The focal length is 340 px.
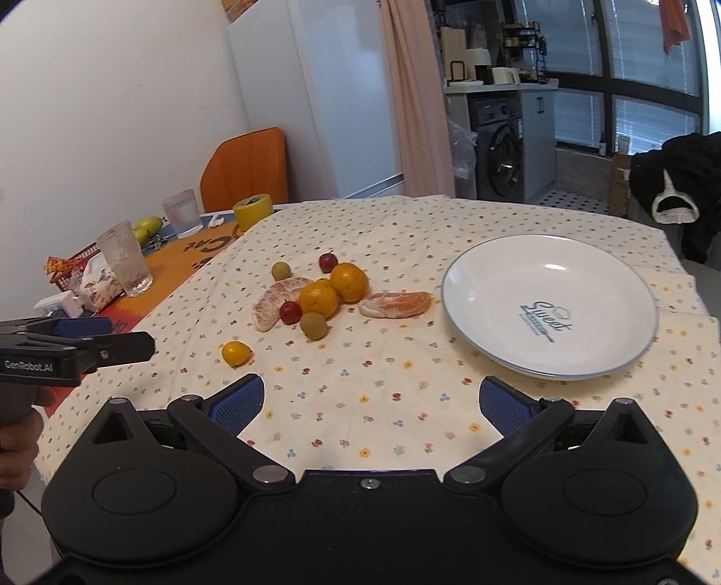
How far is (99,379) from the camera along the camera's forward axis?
12.75 inches

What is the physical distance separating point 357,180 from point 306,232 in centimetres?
67.7

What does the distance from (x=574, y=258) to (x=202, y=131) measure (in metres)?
1.426

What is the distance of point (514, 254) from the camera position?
0.341 m

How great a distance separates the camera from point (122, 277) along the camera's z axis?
0.478m

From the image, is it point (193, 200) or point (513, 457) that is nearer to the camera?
point (513, 457)

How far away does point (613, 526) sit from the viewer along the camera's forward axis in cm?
3.4

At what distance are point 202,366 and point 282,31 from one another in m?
1.105

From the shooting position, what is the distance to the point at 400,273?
1.314 feet

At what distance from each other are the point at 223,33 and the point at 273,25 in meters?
0.411

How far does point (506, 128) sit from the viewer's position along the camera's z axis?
65.16 inches

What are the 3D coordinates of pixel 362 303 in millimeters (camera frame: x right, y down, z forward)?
(-8, 6, 342)

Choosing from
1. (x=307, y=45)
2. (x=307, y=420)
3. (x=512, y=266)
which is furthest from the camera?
(x=307, y=45)

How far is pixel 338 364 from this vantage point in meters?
0.295

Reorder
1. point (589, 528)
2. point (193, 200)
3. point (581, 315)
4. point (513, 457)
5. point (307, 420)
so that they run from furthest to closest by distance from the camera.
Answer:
point (193, 200) > point (581, 315) > point (307, 420) > point (513, 457) > point (589, 528)

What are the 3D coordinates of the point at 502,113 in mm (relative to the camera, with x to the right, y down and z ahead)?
(742, -1042, 1584)

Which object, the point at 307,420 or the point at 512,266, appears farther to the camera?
the point at 512,266

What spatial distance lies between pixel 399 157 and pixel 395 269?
99.2 centimetres

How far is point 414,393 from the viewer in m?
0.254

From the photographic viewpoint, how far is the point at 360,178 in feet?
3.796

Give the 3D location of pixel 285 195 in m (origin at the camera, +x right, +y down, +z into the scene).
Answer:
(-0.299, -0.365, 1.129)

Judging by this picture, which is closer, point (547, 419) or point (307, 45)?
point (547, 419)

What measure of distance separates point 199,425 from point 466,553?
6.5 cm
